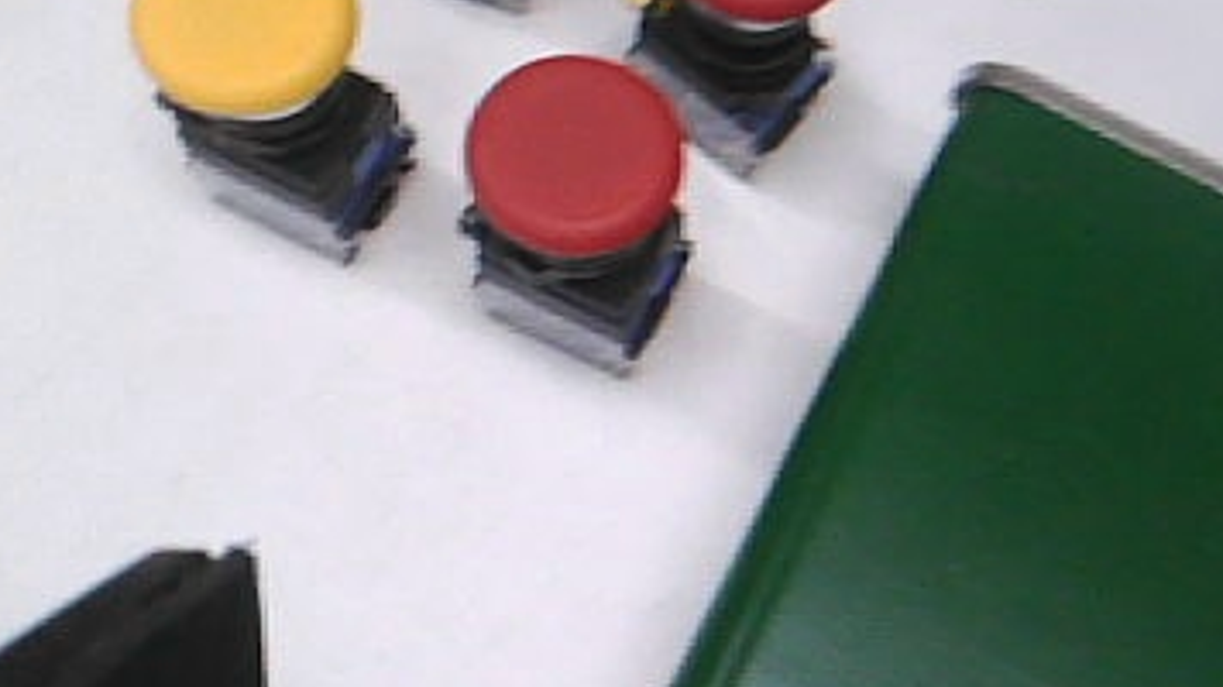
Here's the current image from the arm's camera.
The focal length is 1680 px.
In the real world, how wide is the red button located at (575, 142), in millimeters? 37mm
